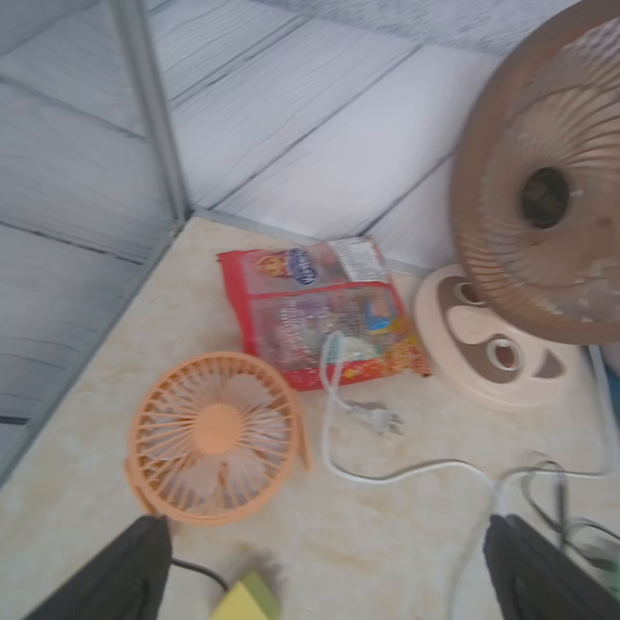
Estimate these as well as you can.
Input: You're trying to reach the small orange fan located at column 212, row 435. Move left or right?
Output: Left
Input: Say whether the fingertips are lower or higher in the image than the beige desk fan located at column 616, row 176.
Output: Lower
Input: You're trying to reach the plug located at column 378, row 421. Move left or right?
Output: Right
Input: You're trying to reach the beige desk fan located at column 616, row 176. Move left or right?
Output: Right
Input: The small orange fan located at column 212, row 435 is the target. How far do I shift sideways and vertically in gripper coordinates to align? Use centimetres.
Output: 7.5 cm left, 11.1 cm down
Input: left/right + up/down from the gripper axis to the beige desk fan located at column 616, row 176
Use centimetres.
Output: 24.6 cm right, 5.5 cm up
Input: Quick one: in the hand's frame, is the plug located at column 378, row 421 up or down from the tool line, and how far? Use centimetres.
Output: 17.6 cm down
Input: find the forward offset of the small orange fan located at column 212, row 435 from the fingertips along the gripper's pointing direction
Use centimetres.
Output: About 13.7 cm
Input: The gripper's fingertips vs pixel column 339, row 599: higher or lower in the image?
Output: Higher
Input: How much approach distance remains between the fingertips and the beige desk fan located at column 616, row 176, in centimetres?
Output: About 23.3 cm
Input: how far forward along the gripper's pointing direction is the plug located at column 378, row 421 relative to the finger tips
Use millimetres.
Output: About 221 mm
